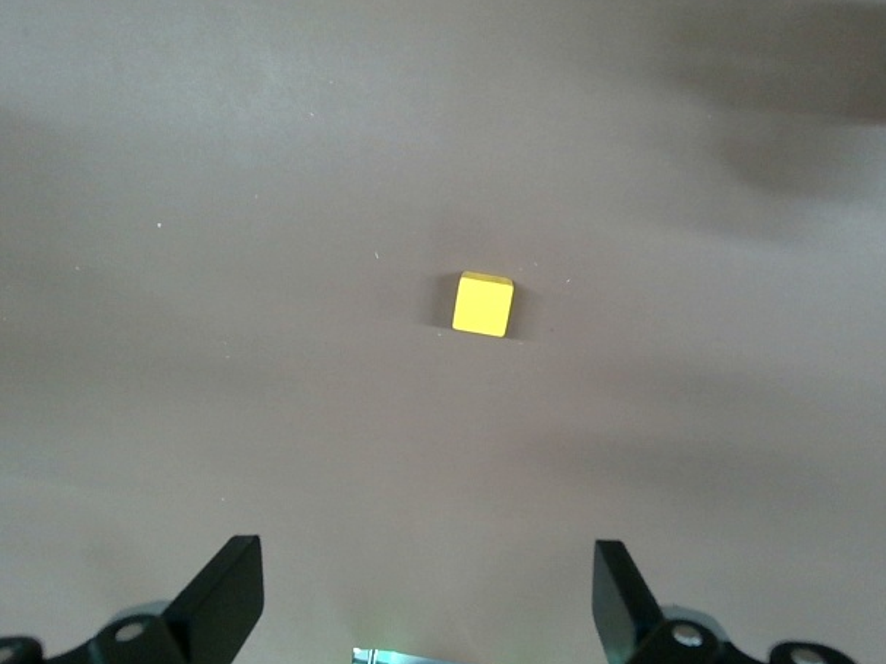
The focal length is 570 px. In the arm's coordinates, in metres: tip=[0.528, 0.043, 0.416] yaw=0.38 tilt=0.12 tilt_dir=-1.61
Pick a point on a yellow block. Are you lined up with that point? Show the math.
Yellow block: pixel (485, 295)
Spot straight below the gripper: (474, 323)
Offset right in the image ≈ 0.010 m
Offset up in the image ≈ 0.026 m
Image right, in the arm's axes = (cos(yaw), sin(yaw)) = (cos(0.38), sin(0.38)) = (0.929, 0.371)
Image up, in the arm's axes = (-sin(yaw), cos(yaw)) = (-0.371, 0.929)
Move = offset right × image right + offset up × image up = 0.010 × (0.929, 0.371) + 0.026 × (-0.371, 0.929) = (0.000, 0.028) m
Target = tip + move = (0.528, 0.043) + (0.000, 0.028) = (0.528, 0.071) m
Distance to move = √(0.000² + 0.028²) = 0.028 m
Lined up (within 0.02 m)? 0.028 ≥ 0.02, so no
